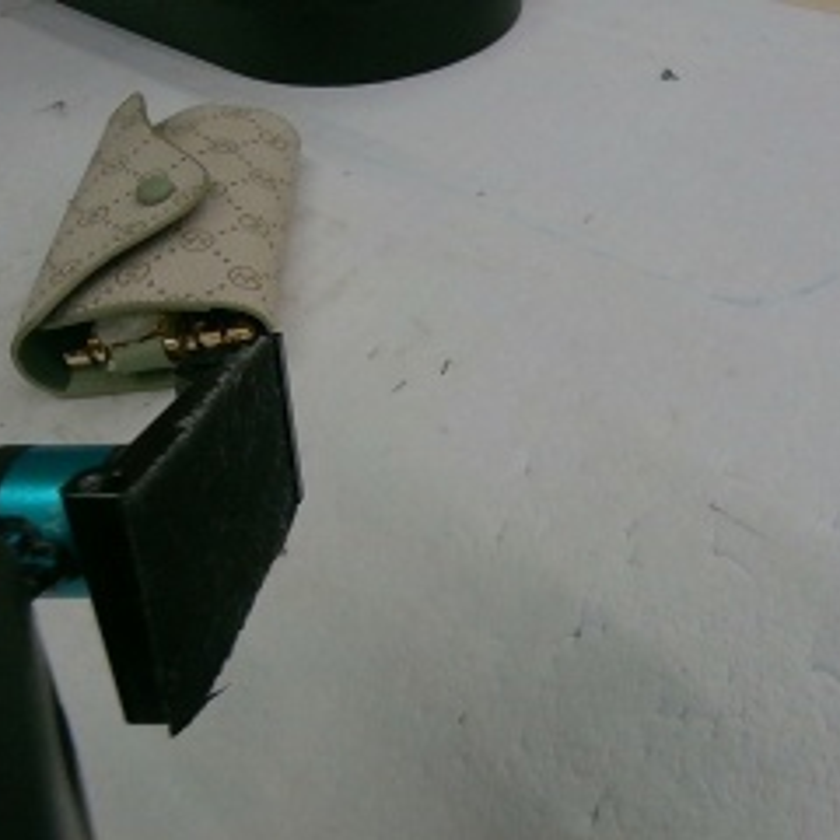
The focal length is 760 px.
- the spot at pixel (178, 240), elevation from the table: 2.6 cm
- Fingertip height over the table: 5.1 cm
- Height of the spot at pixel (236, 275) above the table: 2.1 cm
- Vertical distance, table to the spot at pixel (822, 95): 0.0 cm
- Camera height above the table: 14.1 cm
